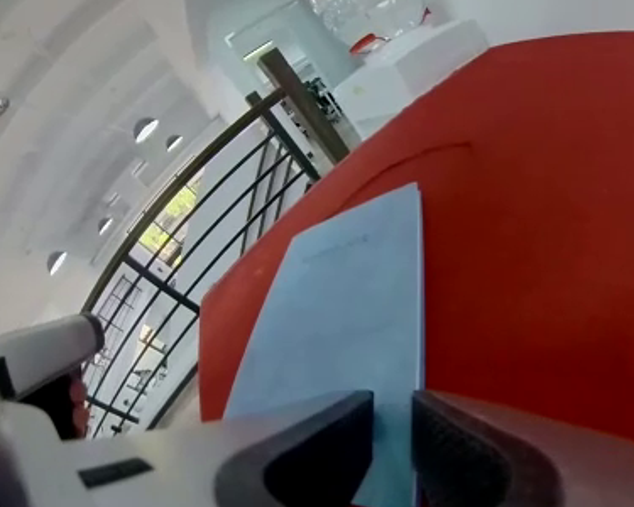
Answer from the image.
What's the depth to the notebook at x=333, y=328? 0.15 meters
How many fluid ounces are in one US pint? There are 16 US fluid ounces in one US pint.
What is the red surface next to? The red surface is next to a railing with dark horizontal bars.
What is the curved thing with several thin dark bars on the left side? It is a metal railing.
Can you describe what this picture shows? A gripper reaches toward a flat, pale item on a red surface, with a railing and a white interior with round ceiling lights behind.
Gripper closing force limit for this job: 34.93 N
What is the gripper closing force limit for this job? 34.93 N
